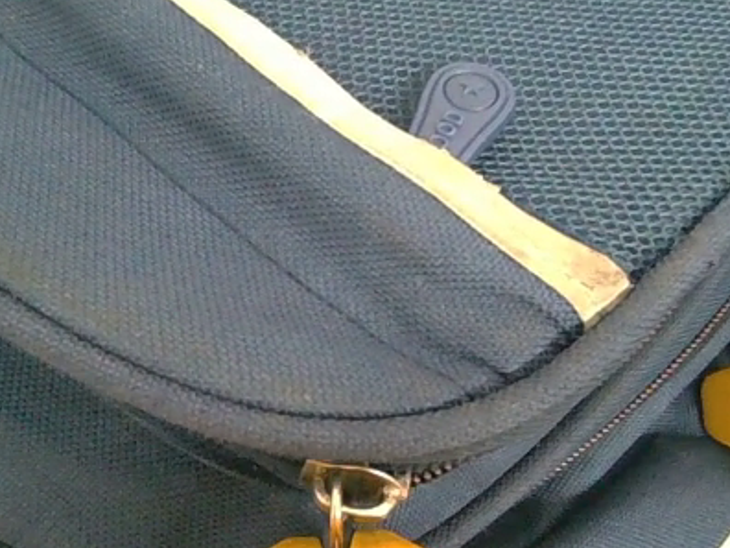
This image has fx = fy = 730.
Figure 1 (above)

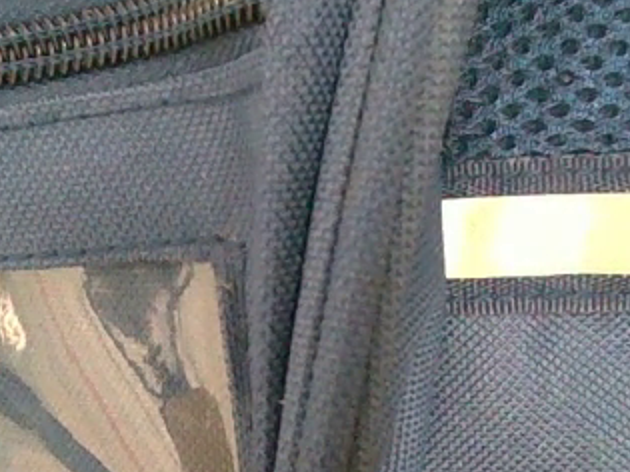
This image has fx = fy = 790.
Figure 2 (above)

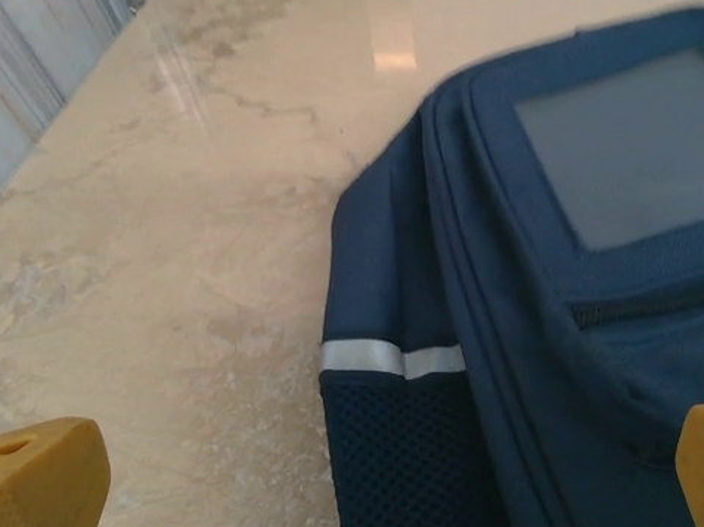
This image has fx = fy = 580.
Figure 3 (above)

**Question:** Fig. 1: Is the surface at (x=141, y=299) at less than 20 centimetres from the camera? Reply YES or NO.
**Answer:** YES.

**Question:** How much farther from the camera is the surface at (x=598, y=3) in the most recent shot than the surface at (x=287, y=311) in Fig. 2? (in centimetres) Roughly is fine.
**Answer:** 28 centimetres.

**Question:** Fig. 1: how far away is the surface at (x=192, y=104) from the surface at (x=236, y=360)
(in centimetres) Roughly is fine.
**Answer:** Approx. 3 centimetres.

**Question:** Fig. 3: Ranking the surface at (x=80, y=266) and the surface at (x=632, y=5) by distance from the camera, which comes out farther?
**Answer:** The surface at (x=632, y=5).

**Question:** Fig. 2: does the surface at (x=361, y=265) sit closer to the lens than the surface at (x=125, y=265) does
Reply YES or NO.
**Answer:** YES.

